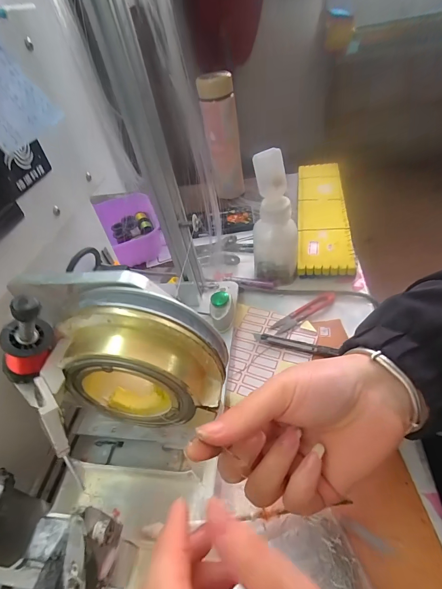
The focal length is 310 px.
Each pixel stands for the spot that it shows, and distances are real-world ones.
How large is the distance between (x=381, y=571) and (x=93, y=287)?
0.291 meters

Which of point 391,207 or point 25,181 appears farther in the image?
point 391,207

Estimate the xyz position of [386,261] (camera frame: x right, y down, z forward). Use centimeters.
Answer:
(102.8, -20.5, 195.3)

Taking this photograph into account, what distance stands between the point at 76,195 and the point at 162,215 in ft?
0.293

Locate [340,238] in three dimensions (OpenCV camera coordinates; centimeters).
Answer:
(18.6, -8.7, 48.9)

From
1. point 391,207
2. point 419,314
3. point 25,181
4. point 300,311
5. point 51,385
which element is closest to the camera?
point 51,385

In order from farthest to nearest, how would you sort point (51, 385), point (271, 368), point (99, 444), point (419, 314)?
point (271, 368), point (99, 444), point (419, 314), point (51, 385)

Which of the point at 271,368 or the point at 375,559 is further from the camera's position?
the point at 271,368

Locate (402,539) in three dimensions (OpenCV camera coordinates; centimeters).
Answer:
(14.1, 19.0, 24.4)

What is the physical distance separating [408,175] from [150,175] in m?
1.908

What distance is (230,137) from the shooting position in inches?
24.13

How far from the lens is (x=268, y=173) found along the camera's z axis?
0.370 metres

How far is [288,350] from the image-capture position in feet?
1.257

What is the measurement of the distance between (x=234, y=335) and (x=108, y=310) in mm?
246

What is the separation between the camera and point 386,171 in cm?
171.3

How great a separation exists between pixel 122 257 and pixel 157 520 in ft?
1.236

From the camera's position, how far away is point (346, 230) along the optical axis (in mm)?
503

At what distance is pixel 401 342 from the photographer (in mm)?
217

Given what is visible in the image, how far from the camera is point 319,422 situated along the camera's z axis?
192 mm

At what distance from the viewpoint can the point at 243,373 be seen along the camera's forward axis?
0.372m

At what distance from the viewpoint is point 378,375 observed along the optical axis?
203mm

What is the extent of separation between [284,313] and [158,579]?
1.117ft

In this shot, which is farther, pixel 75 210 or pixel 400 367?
pixel 75 210
